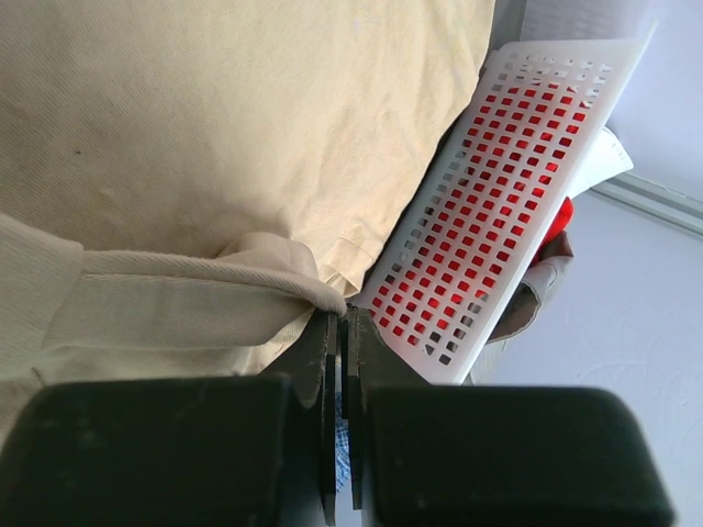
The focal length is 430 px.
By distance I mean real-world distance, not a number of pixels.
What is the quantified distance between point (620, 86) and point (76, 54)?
331 millimetres

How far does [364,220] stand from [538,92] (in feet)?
0.599

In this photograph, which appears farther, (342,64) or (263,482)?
(342,64)

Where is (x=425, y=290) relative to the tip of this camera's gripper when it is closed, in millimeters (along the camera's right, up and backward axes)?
(57, -2, -174)

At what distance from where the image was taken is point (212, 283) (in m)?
0.130

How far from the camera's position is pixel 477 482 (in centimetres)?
3.0

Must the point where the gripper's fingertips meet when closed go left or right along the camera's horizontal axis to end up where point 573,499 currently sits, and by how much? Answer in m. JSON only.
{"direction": "right", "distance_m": 0.018}

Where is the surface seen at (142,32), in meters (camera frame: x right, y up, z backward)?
(-0.050, 0.055, -0.101)

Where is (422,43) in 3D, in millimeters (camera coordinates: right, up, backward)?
(35, 112, -218)

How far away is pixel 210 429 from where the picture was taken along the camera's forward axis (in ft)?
0.105

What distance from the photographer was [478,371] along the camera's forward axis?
0.390 m

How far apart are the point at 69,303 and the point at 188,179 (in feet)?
0.164

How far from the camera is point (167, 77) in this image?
113 mm

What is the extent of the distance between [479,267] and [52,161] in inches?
10.44

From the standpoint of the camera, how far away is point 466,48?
0.786 ft

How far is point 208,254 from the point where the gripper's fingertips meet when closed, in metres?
0.059

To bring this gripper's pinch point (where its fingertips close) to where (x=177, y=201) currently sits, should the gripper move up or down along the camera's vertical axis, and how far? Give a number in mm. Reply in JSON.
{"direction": "up", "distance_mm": 38}

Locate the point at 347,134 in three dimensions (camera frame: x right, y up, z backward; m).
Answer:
(-0.003, 0.062, -0.206)

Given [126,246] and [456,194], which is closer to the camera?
[126,246]

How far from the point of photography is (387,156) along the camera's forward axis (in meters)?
0.241

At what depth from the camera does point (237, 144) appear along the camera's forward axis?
0.149 metres

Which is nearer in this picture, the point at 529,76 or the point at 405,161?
the point at 405,161

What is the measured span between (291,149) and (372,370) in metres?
0.118

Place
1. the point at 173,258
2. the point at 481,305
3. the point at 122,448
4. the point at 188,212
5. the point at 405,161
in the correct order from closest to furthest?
1. the point at 122,448
2. the point at 173,258
3. the point at 188,212
4. the point at 405,161
5. the point at 481,305

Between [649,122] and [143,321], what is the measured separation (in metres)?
0.506

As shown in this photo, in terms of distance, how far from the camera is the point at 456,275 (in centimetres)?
31.5

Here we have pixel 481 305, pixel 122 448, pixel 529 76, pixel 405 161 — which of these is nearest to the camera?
pixel 122 448
